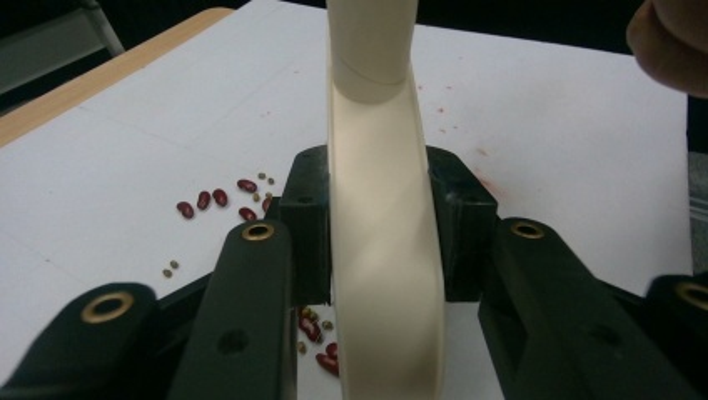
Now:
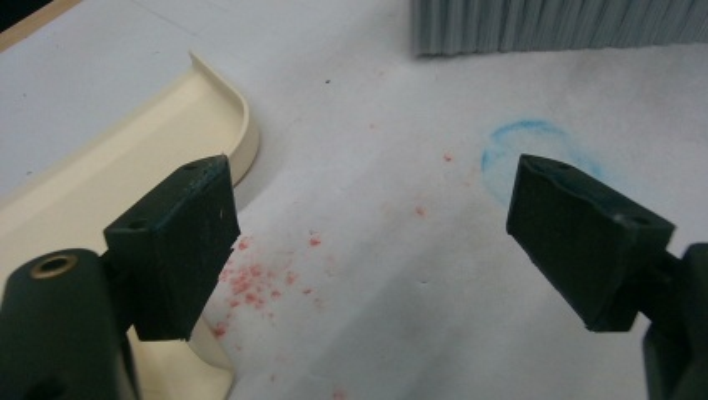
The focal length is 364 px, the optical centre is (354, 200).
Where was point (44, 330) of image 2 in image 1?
on the gripper
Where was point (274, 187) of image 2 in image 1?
out of view
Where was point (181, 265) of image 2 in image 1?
on the gripper
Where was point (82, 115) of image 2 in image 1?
out of view
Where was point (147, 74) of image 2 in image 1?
out of view
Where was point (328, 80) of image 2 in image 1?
out of view
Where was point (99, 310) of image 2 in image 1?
on the gripper
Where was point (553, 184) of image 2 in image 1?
on the gripper
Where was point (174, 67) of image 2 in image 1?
out of view
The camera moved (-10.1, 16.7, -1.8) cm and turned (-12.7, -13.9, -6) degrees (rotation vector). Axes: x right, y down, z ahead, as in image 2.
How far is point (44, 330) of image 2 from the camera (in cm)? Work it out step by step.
In image 1: it moves with the camera, so can't triangulate
Depth ≈ 5.2 cm
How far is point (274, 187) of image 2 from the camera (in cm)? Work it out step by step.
In image 1: out of view, so can't triangulate
Depth ≈ 17.3 cm
